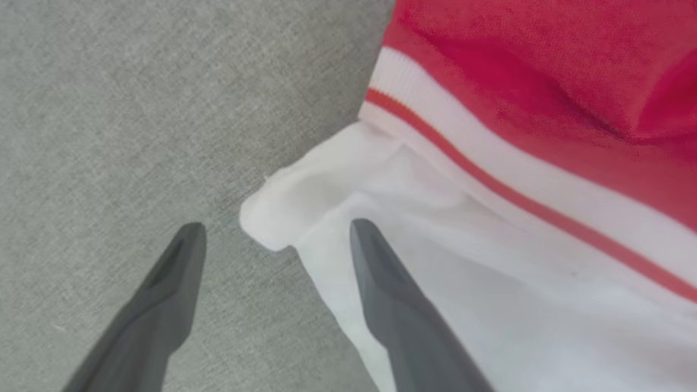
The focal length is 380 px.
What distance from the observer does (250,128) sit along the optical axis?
121 millimetres

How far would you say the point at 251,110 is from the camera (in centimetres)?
12.0

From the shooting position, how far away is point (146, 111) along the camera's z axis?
12.6 cm

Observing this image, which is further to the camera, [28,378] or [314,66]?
[28,378]

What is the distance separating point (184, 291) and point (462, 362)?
2.37 inches

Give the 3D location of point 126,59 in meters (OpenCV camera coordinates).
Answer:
(-0.079, -0.049, 0.124)

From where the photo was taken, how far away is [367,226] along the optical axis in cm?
10.3

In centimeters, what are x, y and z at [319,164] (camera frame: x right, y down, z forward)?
(-0.9, -1.0, 11.2)

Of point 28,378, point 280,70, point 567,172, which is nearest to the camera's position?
point 567,172

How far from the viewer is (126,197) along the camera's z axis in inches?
5.18

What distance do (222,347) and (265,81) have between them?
9.9 cm

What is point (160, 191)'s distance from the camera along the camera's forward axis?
129 mm

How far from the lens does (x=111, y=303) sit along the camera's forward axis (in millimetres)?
140

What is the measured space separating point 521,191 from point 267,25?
8.9cm

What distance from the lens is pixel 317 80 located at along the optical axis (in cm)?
11.6

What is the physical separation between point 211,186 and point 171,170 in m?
0.02

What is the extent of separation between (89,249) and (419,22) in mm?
145

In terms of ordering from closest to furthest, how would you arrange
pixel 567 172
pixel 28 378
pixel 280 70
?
pixel 567 172 < pixel 280 70 < pixel 28 378

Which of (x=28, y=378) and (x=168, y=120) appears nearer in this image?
(x=168, y=120)

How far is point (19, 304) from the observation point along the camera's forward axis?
0.15 m

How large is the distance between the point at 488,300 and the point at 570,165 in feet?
0.15

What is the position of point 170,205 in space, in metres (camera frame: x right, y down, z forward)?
(-0.065, 0.003, 0.129)

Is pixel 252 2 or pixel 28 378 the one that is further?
pixel 28 378
